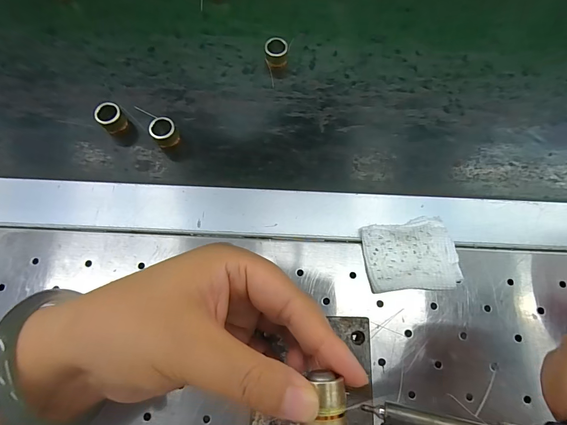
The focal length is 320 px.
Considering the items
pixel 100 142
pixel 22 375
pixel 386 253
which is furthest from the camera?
pixel 100 142

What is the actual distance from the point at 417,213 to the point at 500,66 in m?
0.176

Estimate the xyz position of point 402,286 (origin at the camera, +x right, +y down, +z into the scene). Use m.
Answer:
(0.086, 0.053, 0.232)

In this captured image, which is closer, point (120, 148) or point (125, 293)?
point (125, 293)

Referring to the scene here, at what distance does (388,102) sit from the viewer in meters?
0.290

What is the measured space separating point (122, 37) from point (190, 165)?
0.150 meters

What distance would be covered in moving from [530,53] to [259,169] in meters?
0.287

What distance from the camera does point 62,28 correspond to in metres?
0.307

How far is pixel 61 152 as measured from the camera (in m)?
0.265

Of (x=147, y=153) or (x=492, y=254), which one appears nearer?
(x=492, y=254)

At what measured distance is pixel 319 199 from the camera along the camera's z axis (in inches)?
10.05

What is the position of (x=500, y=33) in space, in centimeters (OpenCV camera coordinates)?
(21.4, -17.6, 31.7)

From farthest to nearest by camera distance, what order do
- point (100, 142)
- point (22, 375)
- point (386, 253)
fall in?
point (100, 142) → point (386, 253) → point (22, 375)

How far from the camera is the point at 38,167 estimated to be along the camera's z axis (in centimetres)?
26.0

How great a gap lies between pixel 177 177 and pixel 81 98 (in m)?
0.116

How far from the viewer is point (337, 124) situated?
0.923ft

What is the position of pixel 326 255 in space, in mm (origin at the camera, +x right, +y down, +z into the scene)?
(33, 33, 244)

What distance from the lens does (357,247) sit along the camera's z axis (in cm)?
24.6

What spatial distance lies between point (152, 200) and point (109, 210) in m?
0.032

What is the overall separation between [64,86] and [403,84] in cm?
30.2

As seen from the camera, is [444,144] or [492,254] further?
[444,144]

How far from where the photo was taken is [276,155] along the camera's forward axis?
0.274 m

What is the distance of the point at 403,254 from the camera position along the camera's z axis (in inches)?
9.38
